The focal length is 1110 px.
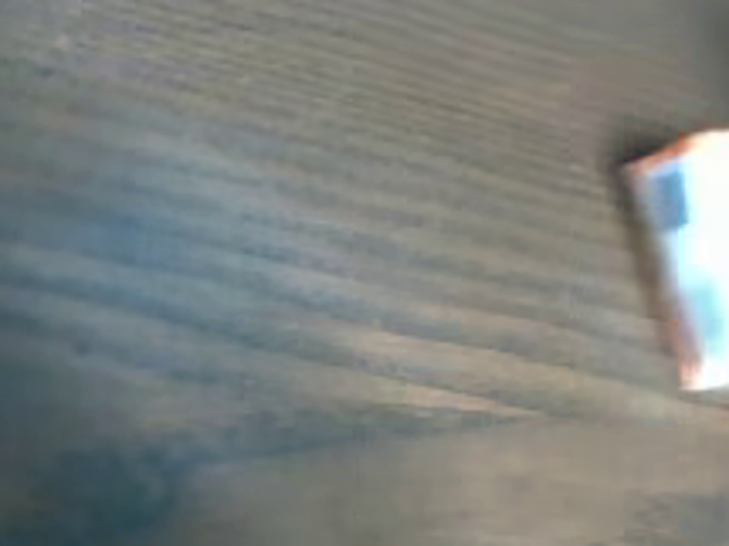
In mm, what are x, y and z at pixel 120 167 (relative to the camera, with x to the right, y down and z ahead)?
(-45, -19, 202)

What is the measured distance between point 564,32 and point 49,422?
0.526 ft

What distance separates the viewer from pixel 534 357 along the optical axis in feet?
0.75

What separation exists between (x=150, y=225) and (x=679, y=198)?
118mm

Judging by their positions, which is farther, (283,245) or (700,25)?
(700,25)

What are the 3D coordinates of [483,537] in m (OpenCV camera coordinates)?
(0.022, 0.049, 0.206)

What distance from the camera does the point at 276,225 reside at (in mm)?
212

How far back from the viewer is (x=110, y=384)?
18.5 cm

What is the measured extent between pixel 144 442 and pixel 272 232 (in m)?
0.05

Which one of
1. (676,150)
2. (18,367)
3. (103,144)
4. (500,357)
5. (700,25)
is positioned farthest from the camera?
(700,25)

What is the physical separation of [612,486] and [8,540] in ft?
0.39

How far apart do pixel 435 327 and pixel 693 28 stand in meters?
0.13

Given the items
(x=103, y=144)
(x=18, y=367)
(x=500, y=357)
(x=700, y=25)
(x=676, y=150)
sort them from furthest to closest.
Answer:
(x=700, y=25) > (x=676, y=150) > (x=500, y=357) > (x=103, y=144) > (x=18, y=367)

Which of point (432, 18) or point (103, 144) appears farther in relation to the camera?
point (432, 18)

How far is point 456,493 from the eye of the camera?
0.679 ft

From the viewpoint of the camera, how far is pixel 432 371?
21.5 centimetres

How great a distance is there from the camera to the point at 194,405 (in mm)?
190

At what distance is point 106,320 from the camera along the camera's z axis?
18.9 centimetres

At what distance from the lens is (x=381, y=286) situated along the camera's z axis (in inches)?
8.56

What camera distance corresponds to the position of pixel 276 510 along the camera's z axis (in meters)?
0.19

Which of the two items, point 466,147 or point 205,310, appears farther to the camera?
point 466,147

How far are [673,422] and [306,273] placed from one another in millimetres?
88

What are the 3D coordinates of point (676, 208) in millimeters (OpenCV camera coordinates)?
(70, -14, 246)
